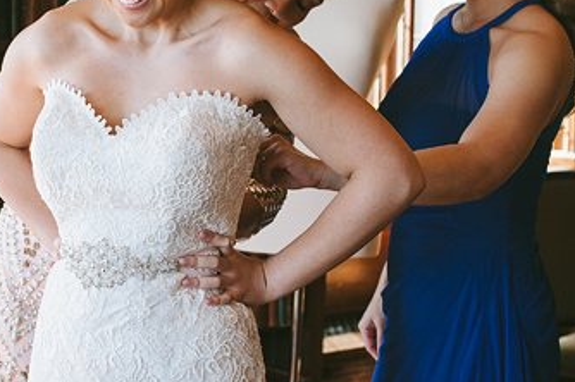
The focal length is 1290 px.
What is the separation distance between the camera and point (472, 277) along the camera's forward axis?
2014 mm

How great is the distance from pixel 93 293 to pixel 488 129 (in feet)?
2.00

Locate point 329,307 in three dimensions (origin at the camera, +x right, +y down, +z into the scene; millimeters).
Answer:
(133, 370, 4128)

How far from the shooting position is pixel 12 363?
7.49 ft

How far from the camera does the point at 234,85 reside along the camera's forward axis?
1644 mm

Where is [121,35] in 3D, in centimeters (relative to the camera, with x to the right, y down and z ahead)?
(-22, -20, 168)

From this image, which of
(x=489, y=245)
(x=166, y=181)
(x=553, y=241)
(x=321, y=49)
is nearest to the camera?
(x=166, y=181)

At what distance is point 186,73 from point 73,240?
27 centimetres

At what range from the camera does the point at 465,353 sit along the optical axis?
2.01 m

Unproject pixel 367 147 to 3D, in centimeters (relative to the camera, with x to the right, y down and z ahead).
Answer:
(10, -6, 163)

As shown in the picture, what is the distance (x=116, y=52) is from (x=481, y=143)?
535mm

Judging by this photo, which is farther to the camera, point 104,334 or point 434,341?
point 434,341

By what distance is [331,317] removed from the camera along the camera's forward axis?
4172mm

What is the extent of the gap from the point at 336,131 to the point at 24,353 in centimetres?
91

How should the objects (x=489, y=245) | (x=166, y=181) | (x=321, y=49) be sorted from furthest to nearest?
1. (x=321, y=49)
2. (x=489, y=245)
3. (x=166, y=181)

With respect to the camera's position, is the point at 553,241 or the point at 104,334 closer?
the point at 104,334

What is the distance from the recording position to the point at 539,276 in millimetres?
2053

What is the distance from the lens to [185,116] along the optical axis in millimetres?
1615

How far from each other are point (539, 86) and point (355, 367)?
85.7 inches

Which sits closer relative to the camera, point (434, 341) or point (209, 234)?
point (209, 234)

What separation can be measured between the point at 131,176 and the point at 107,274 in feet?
0.45

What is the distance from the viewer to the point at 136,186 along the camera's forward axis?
5.36 ft

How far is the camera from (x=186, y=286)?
5.43 feet
